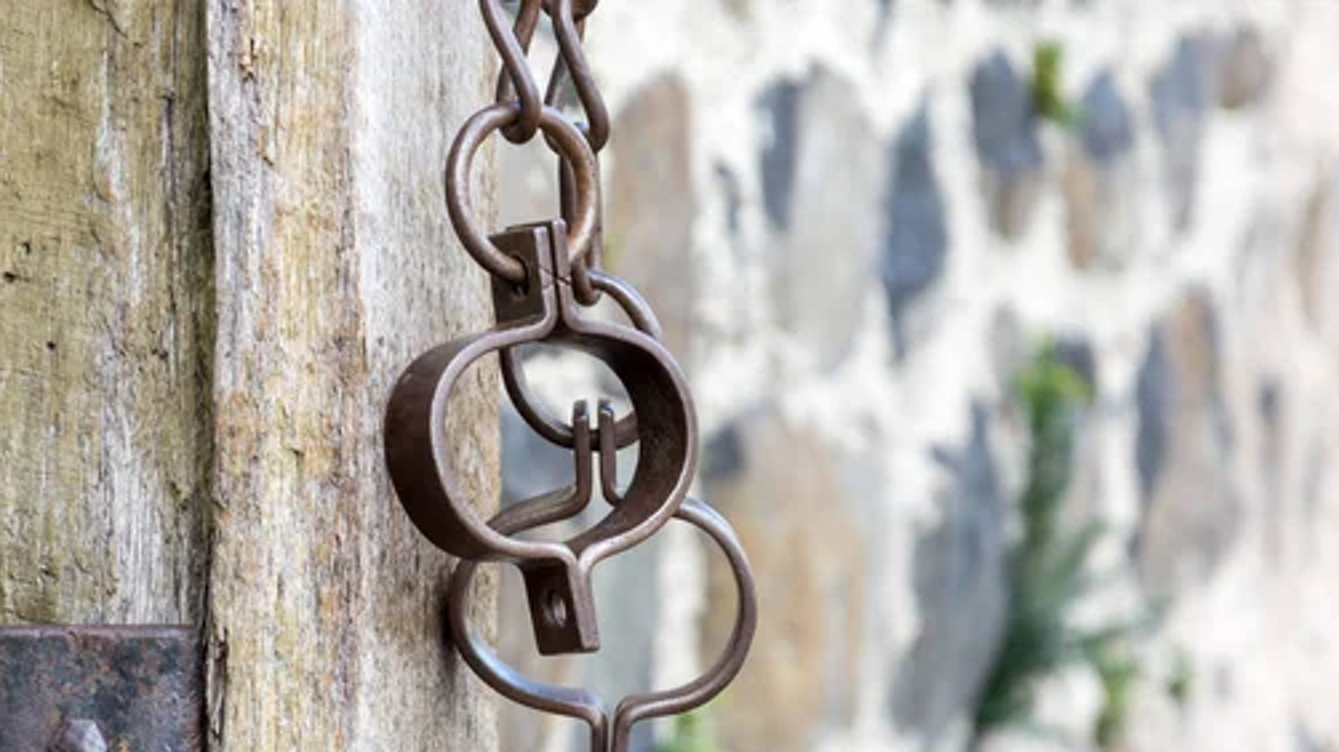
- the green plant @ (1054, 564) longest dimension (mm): 346
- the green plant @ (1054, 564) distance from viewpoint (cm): 247
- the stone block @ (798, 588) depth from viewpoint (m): 2.21
